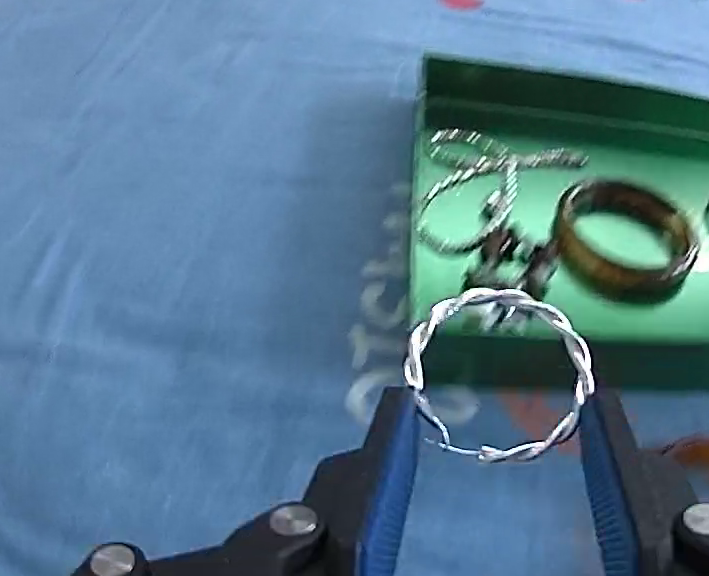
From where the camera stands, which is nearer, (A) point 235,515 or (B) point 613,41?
(A) point 235,515

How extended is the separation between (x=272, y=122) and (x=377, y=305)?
0.15 metres

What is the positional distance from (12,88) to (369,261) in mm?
325

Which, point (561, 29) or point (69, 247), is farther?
point (561, 29)

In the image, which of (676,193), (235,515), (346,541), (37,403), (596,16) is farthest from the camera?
(596,16)

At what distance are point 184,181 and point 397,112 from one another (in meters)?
0.14

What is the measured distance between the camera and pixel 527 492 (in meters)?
0.20

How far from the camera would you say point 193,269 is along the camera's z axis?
0.27 m

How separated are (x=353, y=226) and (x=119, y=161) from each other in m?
0.15

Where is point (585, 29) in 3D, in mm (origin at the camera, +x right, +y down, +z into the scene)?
(201, -235, 490)

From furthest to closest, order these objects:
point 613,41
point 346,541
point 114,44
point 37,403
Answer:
point 613,41
point 114,44
point 37,403
point 346,541

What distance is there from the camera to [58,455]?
209 mm

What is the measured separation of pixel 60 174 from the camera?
0.32 meters

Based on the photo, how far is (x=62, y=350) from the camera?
0.788ft

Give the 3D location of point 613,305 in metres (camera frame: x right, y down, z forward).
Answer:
(0.116, 0.009, 0.260)

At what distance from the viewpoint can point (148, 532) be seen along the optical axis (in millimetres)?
192

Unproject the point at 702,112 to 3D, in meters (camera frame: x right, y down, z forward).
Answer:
(0.231, -0.119, 0.353)

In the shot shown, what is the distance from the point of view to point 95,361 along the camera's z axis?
23.7 centimetres

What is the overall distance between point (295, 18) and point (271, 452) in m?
0.37

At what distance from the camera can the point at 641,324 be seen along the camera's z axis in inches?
9.92

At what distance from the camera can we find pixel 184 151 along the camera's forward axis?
33.4cm

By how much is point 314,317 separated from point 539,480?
0.361ft
